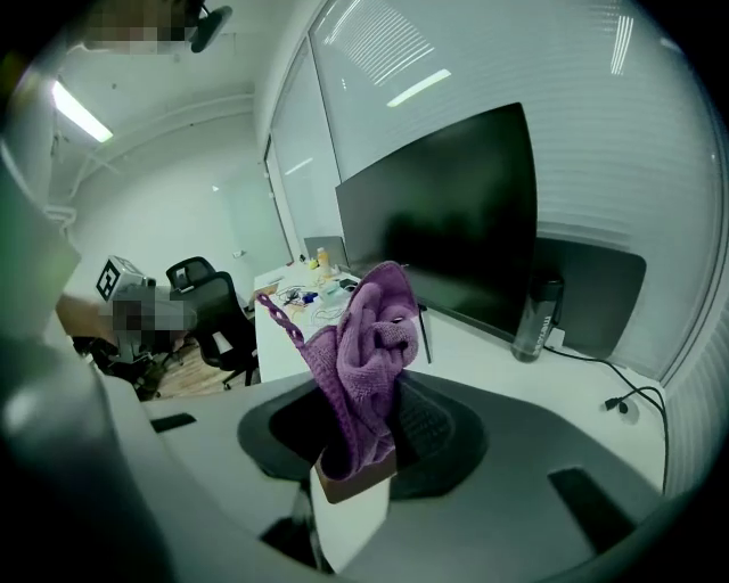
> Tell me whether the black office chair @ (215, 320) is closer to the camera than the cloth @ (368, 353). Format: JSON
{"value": false}
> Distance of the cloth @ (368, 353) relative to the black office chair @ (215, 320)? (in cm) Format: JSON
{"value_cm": 130.9}
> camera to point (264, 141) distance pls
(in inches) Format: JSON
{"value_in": 65.7}
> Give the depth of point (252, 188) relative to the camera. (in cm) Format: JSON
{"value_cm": 219.1}
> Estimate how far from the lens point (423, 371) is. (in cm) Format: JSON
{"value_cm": 34.9}
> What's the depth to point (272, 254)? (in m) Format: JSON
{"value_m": 2.590}
